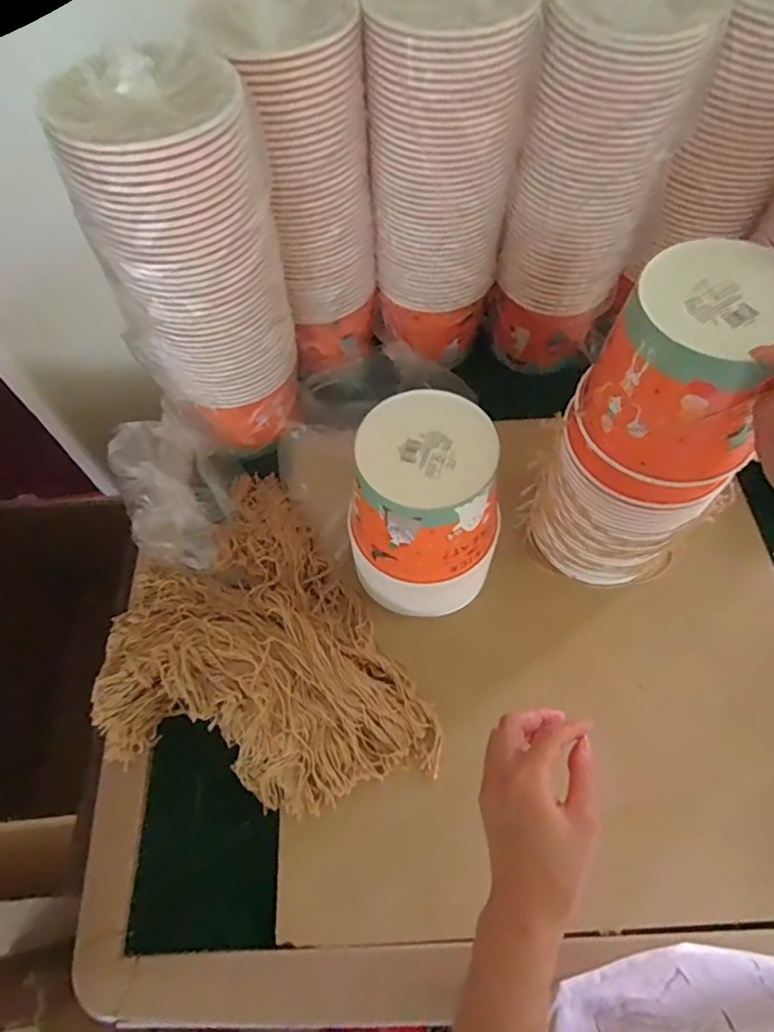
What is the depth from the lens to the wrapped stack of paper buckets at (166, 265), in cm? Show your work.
Opposite edges: (120, 48), (271, 445)
Physical size across the line of sight ≈ 46.0 cm
Apparent size = √((271 - 120)² + (445 - 48)²) = 425 px
Focal length ≈ 560 px
Depth = focal length · physical size / apparent size = 560 · 46.0 / 425 = 60.6 cm
